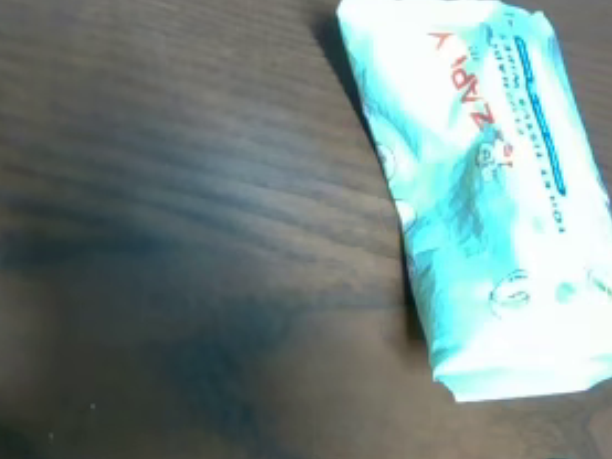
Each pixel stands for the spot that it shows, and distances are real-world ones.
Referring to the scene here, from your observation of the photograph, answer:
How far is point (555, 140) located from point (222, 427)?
0.120 meters

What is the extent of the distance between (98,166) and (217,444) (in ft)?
0.267

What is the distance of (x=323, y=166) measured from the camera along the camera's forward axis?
0.223 meters

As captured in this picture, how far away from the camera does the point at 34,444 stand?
16.3 cm

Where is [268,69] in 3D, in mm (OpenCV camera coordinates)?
(-13, -50, 227)

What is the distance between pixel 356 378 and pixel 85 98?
0.361 feet

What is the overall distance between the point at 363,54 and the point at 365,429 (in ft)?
0.345

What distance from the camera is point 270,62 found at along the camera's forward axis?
228 mm

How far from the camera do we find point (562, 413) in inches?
8.96

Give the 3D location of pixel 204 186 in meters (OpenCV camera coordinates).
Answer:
(-0.030, -0.012, 0.205)

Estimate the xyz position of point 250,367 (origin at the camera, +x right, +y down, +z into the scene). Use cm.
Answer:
(-1.5, 3.7, 19.2)

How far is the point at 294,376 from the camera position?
19.7 cm

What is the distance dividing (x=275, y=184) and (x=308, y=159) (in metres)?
0.014

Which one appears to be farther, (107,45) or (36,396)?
(107,45)

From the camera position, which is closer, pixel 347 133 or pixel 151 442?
pixel 151 442

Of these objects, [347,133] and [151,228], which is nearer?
[151,228]

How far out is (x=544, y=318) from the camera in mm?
195

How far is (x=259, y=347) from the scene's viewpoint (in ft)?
0.640

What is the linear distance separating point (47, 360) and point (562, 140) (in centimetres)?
15.1

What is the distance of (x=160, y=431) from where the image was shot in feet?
0.579

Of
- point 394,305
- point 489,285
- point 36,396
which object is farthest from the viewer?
point 394,305

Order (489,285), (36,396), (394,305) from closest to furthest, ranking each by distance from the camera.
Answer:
(36,396) → (489,285) → (394,305)

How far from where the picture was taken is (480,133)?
0.670 ft
